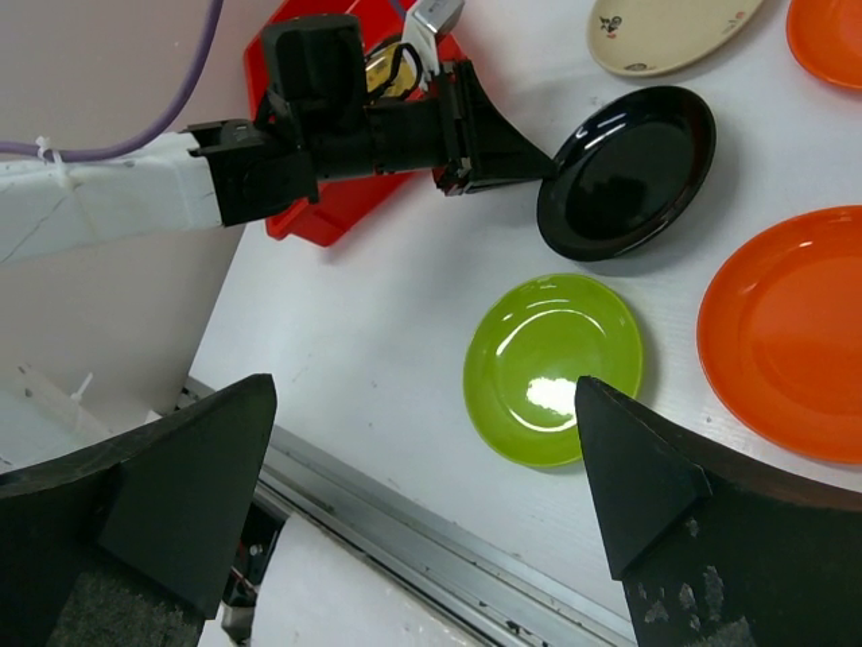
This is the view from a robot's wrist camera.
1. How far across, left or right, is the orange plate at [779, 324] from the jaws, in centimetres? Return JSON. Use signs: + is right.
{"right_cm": 21.4}
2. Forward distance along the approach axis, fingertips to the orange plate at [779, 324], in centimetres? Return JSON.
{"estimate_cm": 12.8}
